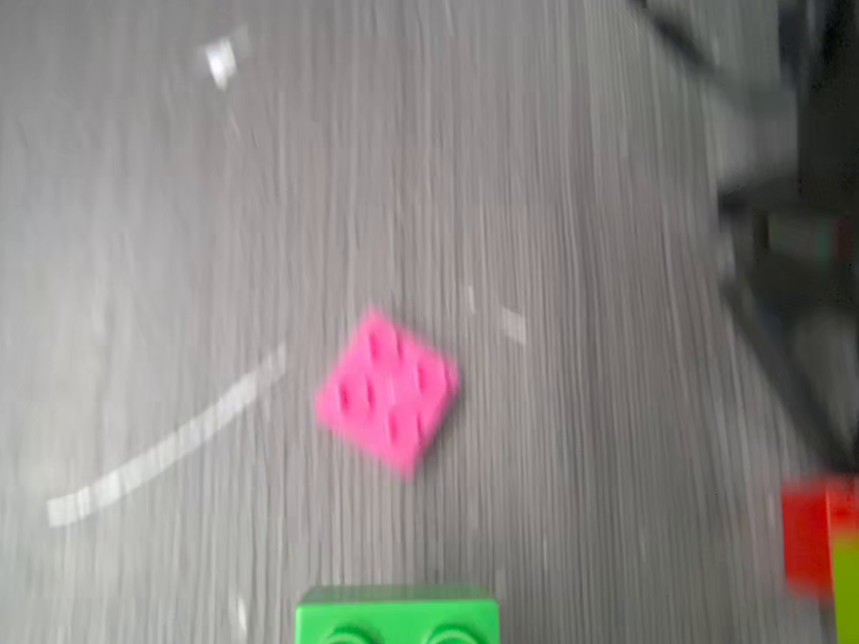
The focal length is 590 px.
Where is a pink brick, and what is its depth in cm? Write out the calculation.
Position in the image: (387, 393)
Opposite edges: (336, 360), (442, 424)
Size in the image = √((442 - 336)² + (424 - 360)²) = 124 px
True size ≈ 3.4 cm
Depth = focal length · true size / size in the image = 590 · 3.4 / 124 = 16.2 cm
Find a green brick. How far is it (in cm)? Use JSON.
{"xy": [395, 633], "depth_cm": 8.8}
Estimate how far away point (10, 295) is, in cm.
17.4
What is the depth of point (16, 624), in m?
0.160
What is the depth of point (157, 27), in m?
0.195
